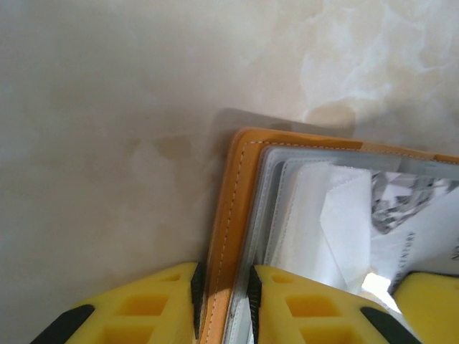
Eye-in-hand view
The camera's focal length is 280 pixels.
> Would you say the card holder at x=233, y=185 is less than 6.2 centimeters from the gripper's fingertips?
yes
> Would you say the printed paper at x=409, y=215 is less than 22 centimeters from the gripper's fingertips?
yes
